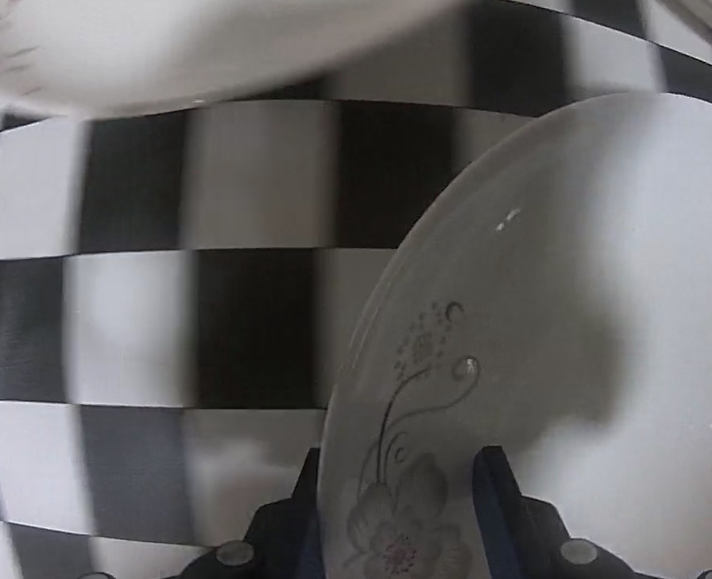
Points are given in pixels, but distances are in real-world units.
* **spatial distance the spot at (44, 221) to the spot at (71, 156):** 27 mm.
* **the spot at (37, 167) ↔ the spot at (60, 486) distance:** 125 mm.
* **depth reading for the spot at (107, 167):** 163 mm.
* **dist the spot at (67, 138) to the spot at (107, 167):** 24 mm.
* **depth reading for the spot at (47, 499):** 155 mm.
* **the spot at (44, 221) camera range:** 160 mm.
